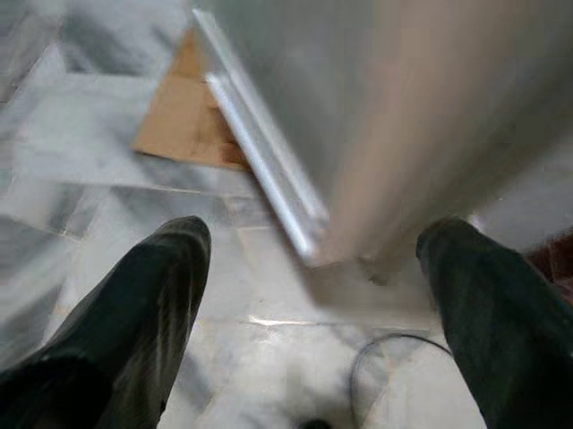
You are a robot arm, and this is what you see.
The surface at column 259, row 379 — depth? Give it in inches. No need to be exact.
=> 26 in.
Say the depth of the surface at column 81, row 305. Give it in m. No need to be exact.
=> 0.06 m.
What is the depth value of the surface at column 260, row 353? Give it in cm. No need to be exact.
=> 68 cm.
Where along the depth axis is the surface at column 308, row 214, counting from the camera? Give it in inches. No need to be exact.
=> 15 in.
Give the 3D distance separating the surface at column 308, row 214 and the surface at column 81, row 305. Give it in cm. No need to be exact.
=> 33 cm.
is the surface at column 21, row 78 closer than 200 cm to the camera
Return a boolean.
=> True
